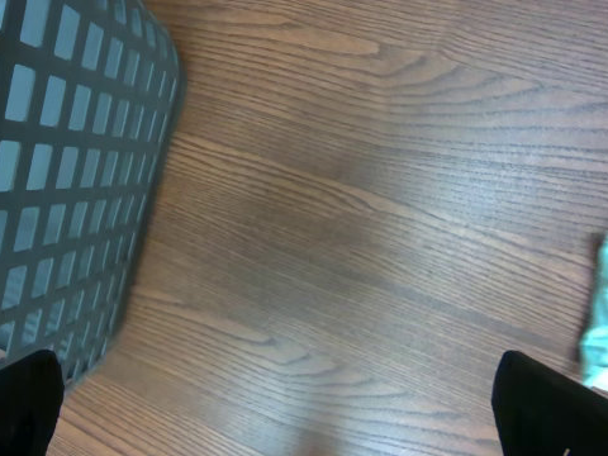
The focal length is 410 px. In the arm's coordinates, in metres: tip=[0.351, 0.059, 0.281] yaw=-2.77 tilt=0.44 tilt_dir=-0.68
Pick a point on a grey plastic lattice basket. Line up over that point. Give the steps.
Grey plastic lattice basket: pixel (44, 81)
Going straight down, the gripper lands at: (340, 242)
Gap right in the picture ≈ -0.137 m
Gap up in the picture ≈ 0.097 m
Picture right, in the arm's axes = (cos(yaw), sin(yaw)) = (cos(-2.77), sin(-2.77)) = (-0.932, -0.363)
Picture up, in the arm's axes = (-sin(yaw), cos(yaw)) = (0.363, -0.932)
Move = gap right * picture right + gap up * picture up = -0.137 * (-0.932, -0.363) + 0.097 * (0.363, -0.932) = (0.163, -0.041) m
Target = tip + move = (0.351, 0.059) + (0.163, -0.041) = (0.514, 0.018) m
Distance to move = sqrt(0.163^2 + (-0.041)^2) = 0.168 m
Already lined up (within 0.02 m)? 0.168 >= 0.02, so no
